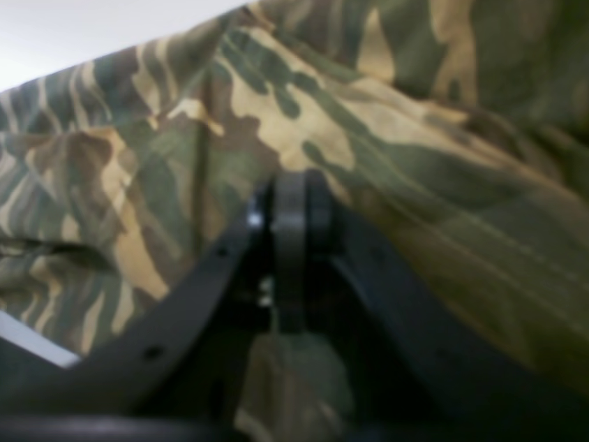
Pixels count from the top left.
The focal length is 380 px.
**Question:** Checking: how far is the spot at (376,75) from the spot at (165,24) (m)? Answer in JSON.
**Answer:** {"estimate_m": 0.134}

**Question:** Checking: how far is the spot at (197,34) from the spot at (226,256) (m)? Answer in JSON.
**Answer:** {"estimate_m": 0.152}

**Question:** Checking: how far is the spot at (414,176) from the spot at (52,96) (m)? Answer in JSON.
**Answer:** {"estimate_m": 0.250}

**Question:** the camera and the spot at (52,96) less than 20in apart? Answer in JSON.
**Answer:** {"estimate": true}

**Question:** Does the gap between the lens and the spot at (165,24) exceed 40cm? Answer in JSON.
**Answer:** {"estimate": false}

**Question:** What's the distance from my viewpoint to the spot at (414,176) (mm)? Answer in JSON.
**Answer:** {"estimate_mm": 127}

